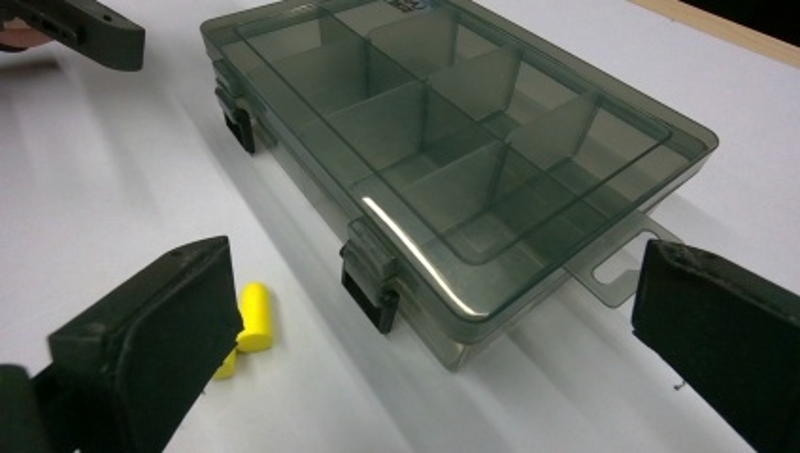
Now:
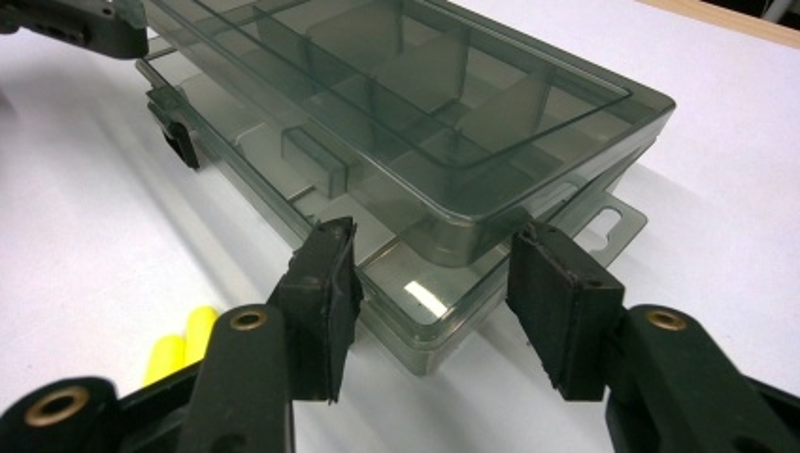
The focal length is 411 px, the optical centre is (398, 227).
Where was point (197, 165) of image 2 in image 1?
[253, 150]
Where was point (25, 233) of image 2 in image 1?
[95, 197]
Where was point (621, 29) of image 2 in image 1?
[670, 56]
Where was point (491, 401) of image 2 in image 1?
[516, 401]
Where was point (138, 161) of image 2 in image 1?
[198, 141]
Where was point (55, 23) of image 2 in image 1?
moved
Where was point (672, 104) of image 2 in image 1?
[719, 138]
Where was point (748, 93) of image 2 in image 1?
[795, 132]
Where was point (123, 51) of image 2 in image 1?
moved
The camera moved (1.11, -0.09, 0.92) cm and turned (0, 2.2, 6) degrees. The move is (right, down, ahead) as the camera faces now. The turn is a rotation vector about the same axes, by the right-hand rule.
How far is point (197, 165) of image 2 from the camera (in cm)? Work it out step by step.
In image 1: (253, 150)
Lens distortion: small
With the camera's turn undone = (253, 150) rotated by (0, -2.2, -6) degrees = (228, 166)
Shift in x = 228 - 197 = 31 px
Pixels from centre = 228 - 398 = -170 px
Depth = (focal length × move right - pixels from centre × move ahead) / shift = (411 × 1.11 - (-170) × 0.92) / 31 = (456.21 - (-156.4)) / 31 = 612.61 / 31 = 19.8 cm
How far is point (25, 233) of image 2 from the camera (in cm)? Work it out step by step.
In image 1: (95, 197)
Lens distortion: small
With the camera's turn undone = (95, 197) rotated by (0, -2.2, -6) degrees = (68, 230)
Shift in x = 68 - 25 = 43 px
Pixels from centre = 68 - 398 = -330 px
Depth = (focal length × move right - pixels from centre × move ahead) / shift = (411 × 1.11 - (-330) × 0.92) / 43 = (456.21 - (-303.6)) / 43 = 759.81 / 43 = 17.7 cm
